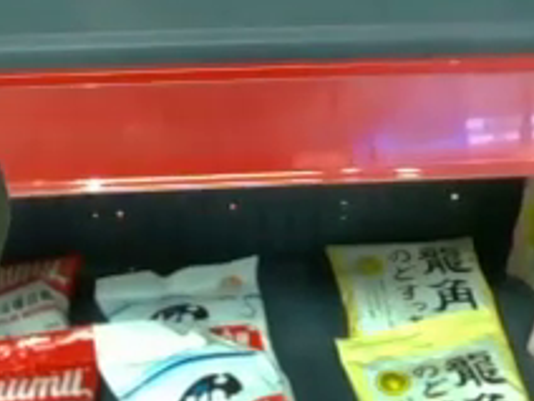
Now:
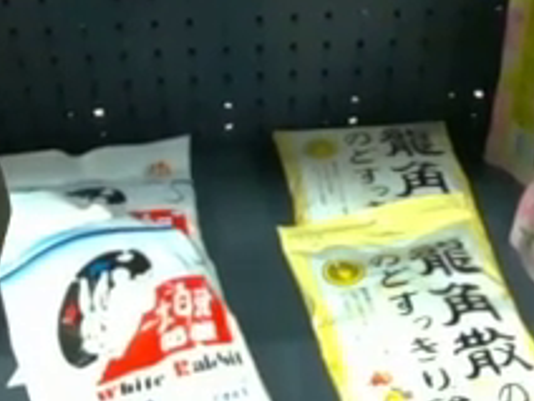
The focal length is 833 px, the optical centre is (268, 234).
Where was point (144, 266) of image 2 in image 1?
[237, 387]
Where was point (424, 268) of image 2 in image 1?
[459, 380]
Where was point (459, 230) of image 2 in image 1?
[486, 344]
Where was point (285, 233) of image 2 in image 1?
[342, 345]
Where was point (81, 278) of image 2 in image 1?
[186, 397]
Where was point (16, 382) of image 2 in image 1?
out of view
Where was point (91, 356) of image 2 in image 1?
out of view
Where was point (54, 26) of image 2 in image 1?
hidden
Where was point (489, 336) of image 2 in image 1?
out of view
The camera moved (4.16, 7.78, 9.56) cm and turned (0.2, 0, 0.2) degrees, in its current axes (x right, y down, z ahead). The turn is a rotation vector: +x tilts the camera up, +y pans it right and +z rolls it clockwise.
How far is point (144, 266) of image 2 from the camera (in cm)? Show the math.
Match in image 1: (237, 387)
Lens distortion: small
With the camera's turn undone = (237, 387) rotated by (-0.2, 0, -0.2) degrees = (238, 390)
Disparity in y = 390 − 266 = 124 px
Pixels from centre = 390 − 234 = 156 px
Depth = (focal length × move down − pixels from centre × move ahead) ÷ disparity = (833 × 7.78 − 156 × 9.56) ÷ 124 = (6480.74 − 1491.36) ÷ 124 = 4989.38 ÷ 124 = 40.2 cm
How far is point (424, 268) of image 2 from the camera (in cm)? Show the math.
Match in image 1: (459, 380)
Lens distortion: small
With the camera's turn undone = (459, 380) rotated by (-0.2, 0, -0.2) degrees = (460, 382)
Disparity in y = 382 − 268 = 114 px
Pixels from centre = 382 − 234 = 148 px
Depth = (focal length × move down − pixels from centre × move ahead) ÷ disparity = (833 × 7.78 − 148 × 9.56) ÷ 114 = (6480.74 − 1414.88) ÷ 114 = 5065.86 ÷ 114 = 44.4 cm
